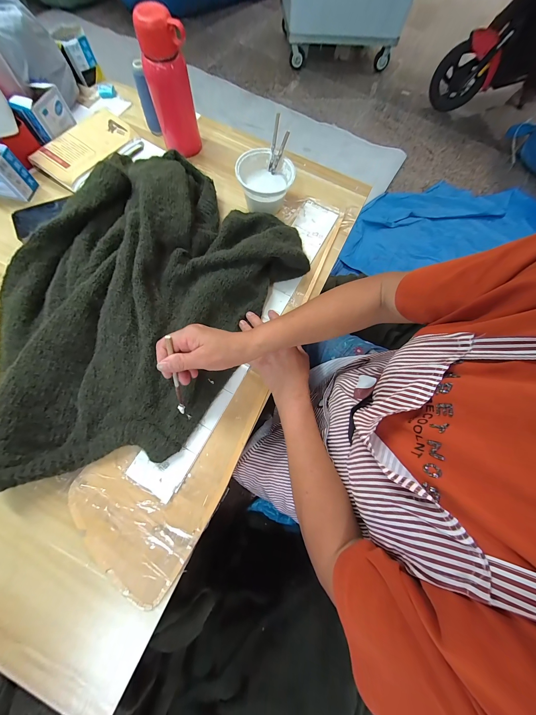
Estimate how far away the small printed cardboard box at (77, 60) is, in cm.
61.1
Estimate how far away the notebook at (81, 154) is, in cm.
53.8
